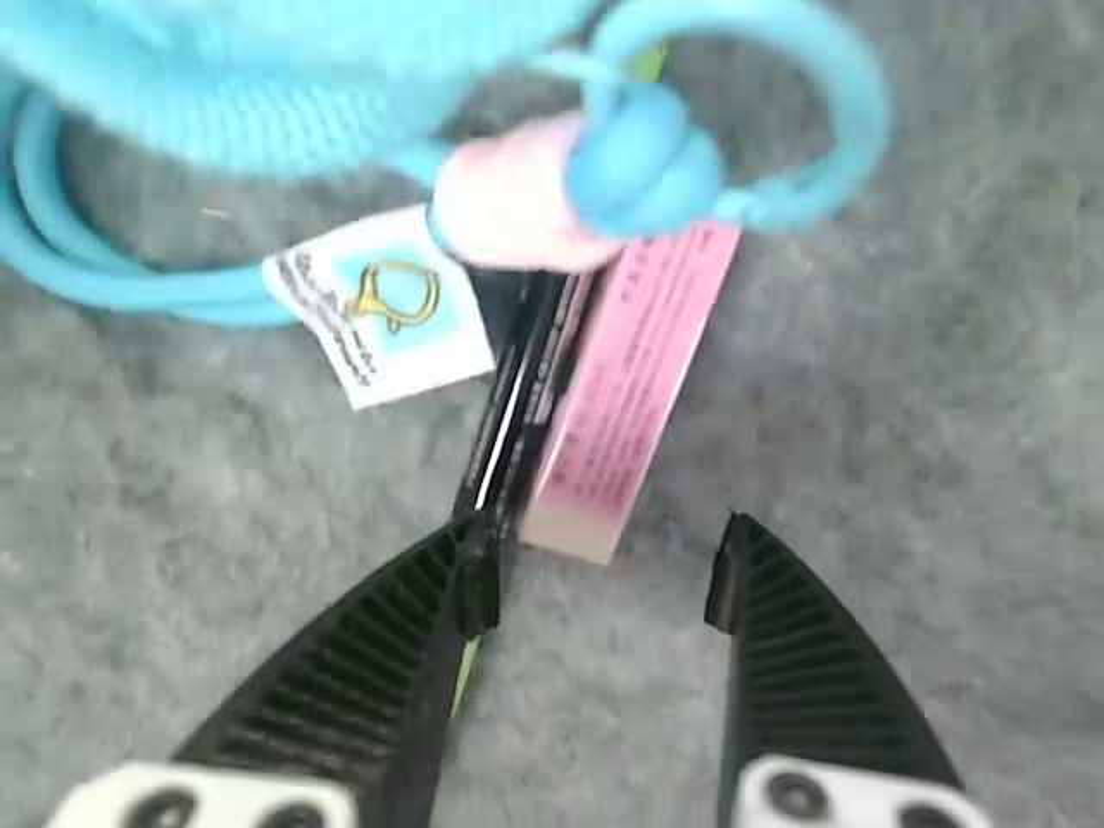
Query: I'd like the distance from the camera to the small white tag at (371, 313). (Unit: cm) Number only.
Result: 12.4
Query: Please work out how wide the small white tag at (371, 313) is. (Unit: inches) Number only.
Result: 1.0
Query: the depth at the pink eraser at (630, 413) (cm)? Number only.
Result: 12.1
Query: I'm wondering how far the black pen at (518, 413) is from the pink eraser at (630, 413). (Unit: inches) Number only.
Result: 0.7
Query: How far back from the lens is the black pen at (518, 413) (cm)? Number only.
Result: 12.7
